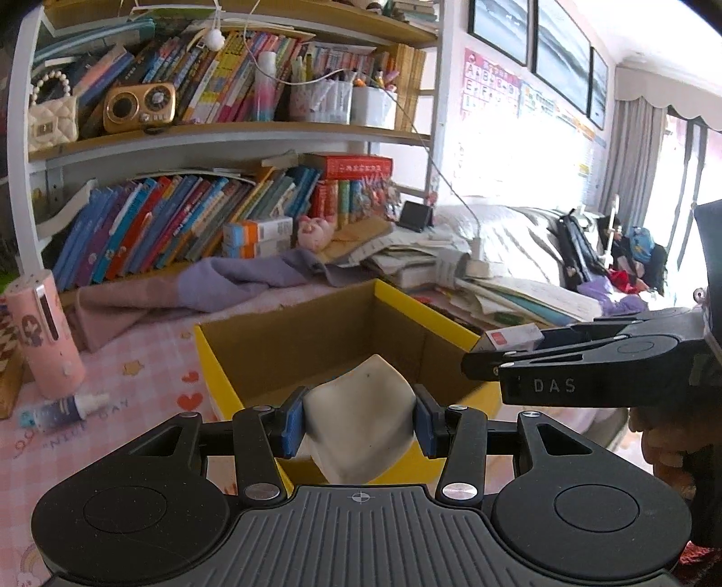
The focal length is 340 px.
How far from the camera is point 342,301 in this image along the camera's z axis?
420 mm

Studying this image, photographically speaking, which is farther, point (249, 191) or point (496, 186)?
point (496, 186)

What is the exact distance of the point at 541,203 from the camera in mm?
1866

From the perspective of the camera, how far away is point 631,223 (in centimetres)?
258.9

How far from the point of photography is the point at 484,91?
121.4 centimetres

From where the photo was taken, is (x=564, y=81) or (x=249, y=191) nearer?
(x=249, y=191)

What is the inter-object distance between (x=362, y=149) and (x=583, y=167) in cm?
223.0

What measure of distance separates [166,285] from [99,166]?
429mm

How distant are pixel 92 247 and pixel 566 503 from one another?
75.6cm

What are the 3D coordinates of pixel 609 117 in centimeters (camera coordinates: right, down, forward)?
(242.8, -190.8, 222.2)

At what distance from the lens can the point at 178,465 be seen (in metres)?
0.063

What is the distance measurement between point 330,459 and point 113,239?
0.669 m

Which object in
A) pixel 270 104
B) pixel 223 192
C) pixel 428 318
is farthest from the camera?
pixel 223 192

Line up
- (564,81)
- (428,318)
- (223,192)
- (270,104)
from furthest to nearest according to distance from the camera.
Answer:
(564,81) → (223,192) → (270,104) → (428,318)

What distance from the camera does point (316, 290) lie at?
680 millimetres

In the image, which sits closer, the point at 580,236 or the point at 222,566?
the point at 222,566

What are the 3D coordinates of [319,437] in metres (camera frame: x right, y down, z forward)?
(-0.016, 0.046, 0.118)

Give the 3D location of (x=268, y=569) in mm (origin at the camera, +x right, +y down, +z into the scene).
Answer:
(-15, 40, 40)

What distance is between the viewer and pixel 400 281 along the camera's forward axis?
66.1 cm

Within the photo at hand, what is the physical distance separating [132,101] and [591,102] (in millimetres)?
2926

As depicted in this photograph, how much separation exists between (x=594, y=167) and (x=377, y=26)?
2789mm

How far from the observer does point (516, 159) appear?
153.2 centimetres

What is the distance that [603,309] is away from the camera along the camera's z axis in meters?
1.216
